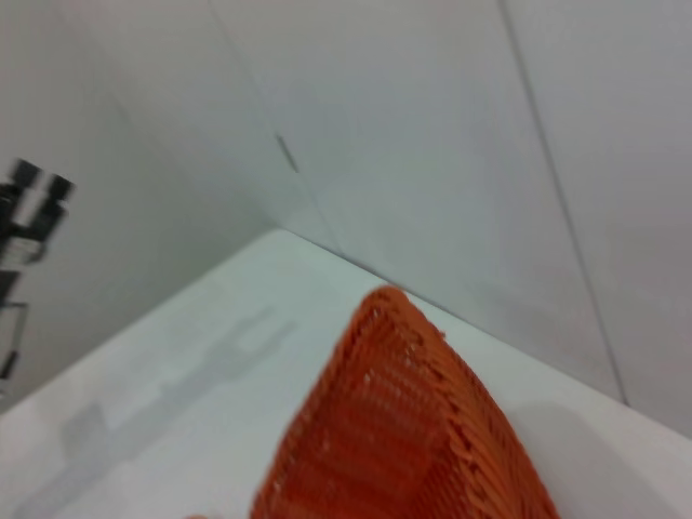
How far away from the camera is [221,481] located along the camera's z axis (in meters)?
0.56

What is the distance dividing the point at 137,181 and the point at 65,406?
0.57 meters

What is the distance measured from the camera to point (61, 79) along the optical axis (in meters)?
1.13

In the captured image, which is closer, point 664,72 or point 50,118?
point 664,72

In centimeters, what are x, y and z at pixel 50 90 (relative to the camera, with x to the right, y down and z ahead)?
(-51.5, -29.1, 112.4)

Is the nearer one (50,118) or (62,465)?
(62,465)

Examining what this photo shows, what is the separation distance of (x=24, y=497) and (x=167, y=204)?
0.71 meters

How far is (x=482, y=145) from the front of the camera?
40.1cm

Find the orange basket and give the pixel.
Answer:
(411, 431)

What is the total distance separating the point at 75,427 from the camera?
0.73 meters

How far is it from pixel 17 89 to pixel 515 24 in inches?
39.98

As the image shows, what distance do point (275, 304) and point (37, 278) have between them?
63.6 cm

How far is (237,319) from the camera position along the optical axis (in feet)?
2.54

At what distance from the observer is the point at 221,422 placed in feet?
2.05

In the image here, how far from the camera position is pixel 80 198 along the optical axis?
1.19 meters

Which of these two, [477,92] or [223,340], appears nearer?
[477,92]

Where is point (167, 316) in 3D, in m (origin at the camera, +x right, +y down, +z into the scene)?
(-0.242, 0.072, 0.852)

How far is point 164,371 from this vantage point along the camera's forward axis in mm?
745
